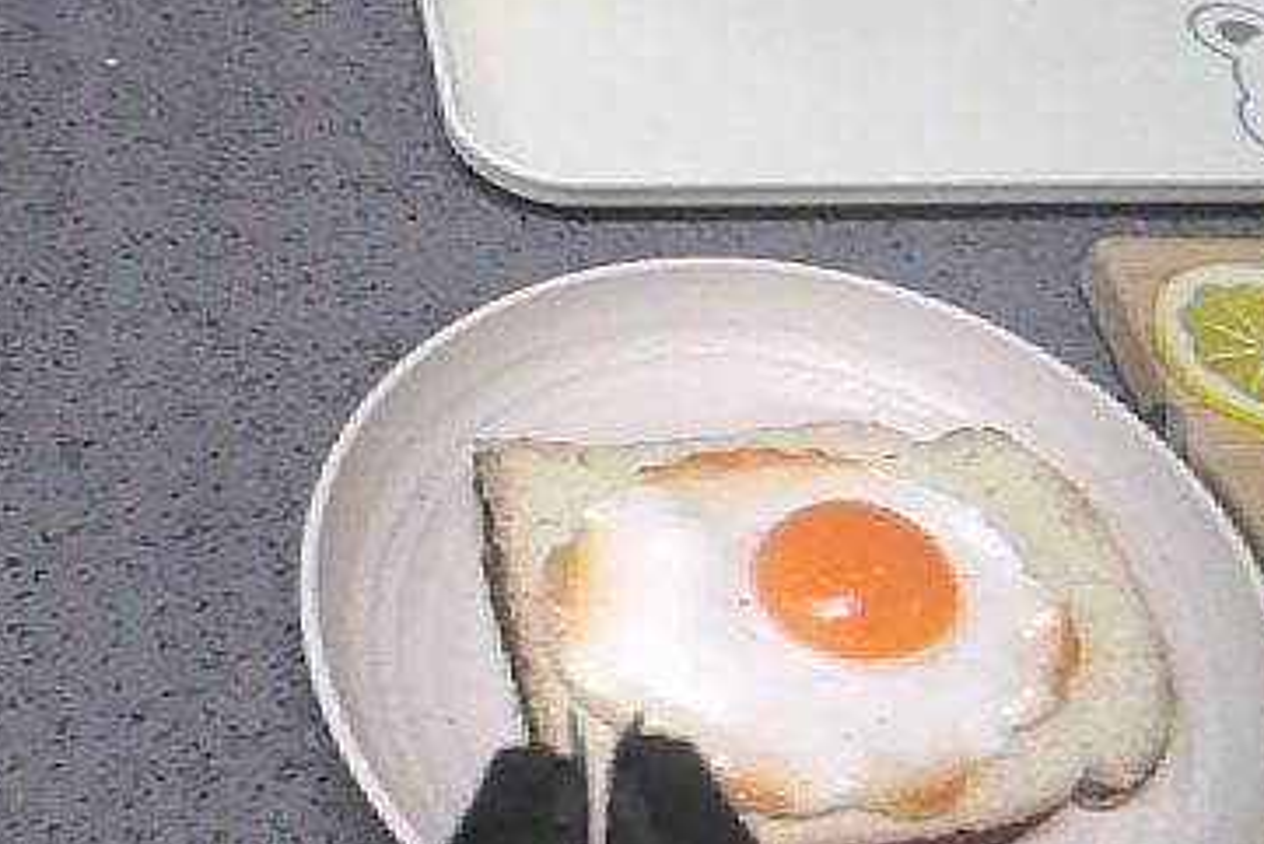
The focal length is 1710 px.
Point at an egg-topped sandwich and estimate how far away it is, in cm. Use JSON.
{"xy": [894, 635], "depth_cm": 33.2}
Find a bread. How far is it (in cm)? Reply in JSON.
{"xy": [1104, 733], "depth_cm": 33.7}
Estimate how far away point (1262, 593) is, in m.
0.357
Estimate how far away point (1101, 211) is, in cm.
49.0
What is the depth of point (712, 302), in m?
0.405
